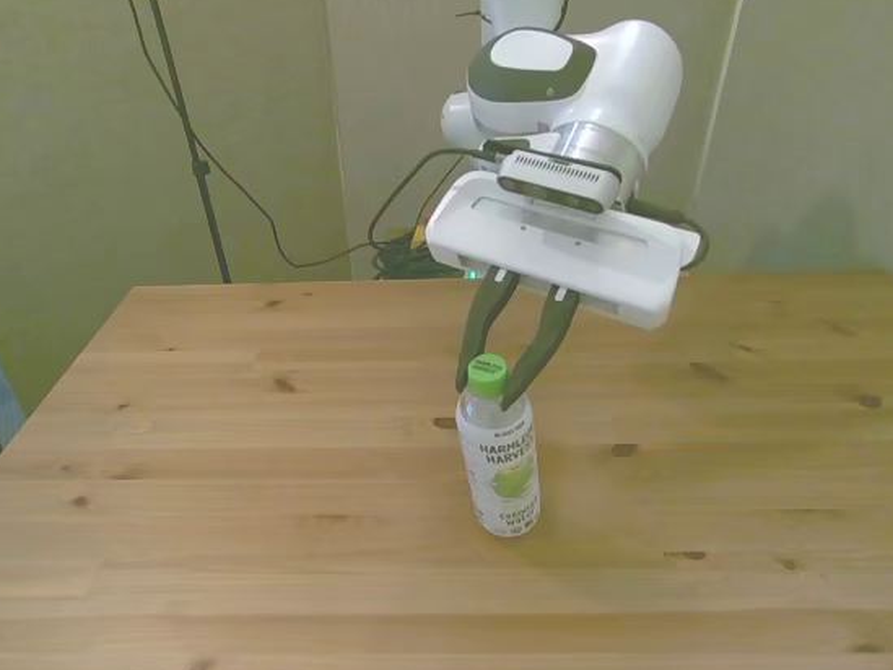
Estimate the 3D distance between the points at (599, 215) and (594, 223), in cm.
0.8
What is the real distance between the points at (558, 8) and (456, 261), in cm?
34.1
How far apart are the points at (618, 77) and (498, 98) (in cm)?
9.6
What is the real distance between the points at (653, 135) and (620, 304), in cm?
15.6
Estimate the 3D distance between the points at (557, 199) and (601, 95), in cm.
9.6
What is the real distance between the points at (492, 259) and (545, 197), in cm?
6.3
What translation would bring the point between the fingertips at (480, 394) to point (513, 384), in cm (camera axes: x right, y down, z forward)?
2.2, -0.9, -1.4
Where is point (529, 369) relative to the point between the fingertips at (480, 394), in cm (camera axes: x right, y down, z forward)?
3.5, -1.9, -0.9
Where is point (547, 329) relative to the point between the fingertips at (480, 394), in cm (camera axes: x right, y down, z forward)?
4.9, -4.8, -0.3
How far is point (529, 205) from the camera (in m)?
0.509
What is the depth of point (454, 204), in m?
0.525
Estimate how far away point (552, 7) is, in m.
0.670
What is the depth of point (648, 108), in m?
0.505
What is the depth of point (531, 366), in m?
0.462
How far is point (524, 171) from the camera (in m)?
0.505
